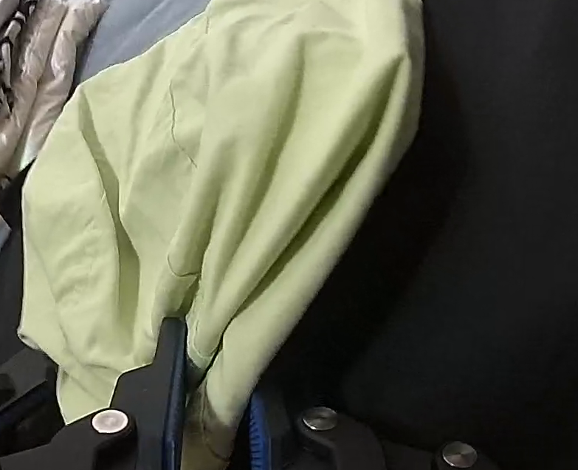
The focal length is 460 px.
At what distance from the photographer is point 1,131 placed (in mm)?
429

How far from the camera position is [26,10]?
451 millimetres

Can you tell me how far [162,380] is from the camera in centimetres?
9.5

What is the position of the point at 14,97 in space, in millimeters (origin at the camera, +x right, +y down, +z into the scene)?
(-313, -161, 440)

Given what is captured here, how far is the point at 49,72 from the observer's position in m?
0.47

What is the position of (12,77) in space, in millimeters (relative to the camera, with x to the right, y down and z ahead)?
(-319, -189, 441)

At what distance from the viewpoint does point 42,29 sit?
46.3cm

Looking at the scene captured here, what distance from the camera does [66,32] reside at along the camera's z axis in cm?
48.2

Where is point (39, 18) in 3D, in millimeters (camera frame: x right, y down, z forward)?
(-307, -281, 468)

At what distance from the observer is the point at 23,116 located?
1.452ft

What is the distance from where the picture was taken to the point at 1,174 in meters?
0.44

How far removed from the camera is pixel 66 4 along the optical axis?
0.50 metres

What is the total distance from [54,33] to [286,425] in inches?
22.48
